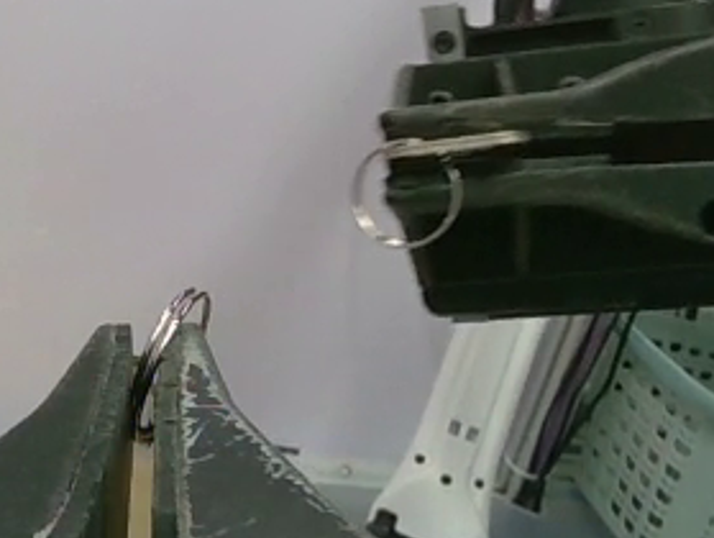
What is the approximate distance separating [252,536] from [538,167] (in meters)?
0.12

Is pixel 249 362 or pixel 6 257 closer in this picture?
pixel 6 257

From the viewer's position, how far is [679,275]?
0.808ft

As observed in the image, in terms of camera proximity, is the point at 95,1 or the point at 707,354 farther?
the point at 707,354

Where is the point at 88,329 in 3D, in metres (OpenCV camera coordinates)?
(-0.217, 0.049, 0.792)

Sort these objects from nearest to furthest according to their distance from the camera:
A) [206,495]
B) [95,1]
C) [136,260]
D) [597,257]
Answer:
[206,495] → [597,257] → [95,1] → [136,260]

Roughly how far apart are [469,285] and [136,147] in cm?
55.4

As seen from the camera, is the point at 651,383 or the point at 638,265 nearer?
the point at 638,265

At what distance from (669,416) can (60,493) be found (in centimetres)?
81.4

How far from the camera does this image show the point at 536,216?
9.12 inches

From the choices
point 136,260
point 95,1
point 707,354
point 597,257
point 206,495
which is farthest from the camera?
point 707,354

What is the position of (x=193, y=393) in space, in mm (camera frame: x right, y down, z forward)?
(-19, 15, 118)

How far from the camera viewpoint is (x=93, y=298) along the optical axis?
783mm

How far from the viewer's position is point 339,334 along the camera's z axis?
88.2 cm

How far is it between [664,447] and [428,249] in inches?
26.65

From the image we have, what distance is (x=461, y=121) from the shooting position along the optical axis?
0.570ft

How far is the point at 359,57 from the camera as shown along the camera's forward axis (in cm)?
79.6

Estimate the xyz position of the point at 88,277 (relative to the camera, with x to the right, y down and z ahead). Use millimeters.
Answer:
(-213, 8, 776)

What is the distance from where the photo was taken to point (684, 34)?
23.7 cm

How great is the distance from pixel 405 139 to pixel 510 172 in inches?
0.85

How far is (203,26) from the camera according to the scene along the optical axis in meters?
0.74

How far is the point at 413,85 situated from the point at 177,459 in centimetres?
16.0

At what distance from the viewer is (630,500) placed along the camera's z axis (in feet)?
2.93
